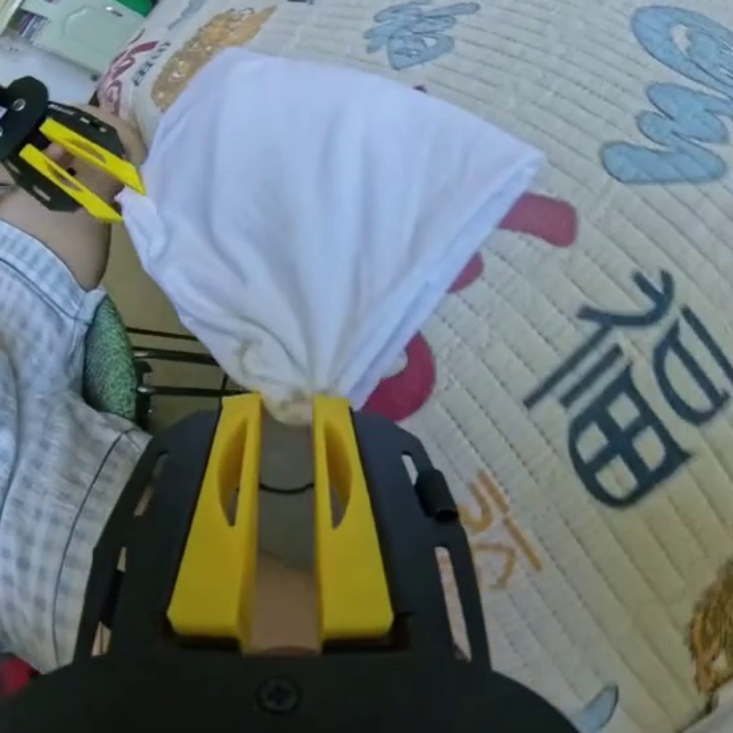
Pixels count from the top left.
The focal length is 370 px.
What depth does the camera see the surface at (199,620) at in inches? Roughly 2.0 inches from the viewpoint.
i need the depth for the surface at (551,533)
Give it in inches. I'd say 5.8 inches.
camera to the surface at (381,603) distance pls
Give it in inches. Looks like 2.3 inches.
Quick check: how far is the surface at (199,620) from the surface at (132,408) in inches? It comes to 13.9 inches.
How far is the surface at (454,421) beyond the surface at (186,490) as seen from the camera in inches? The gap is 4.0 inches.
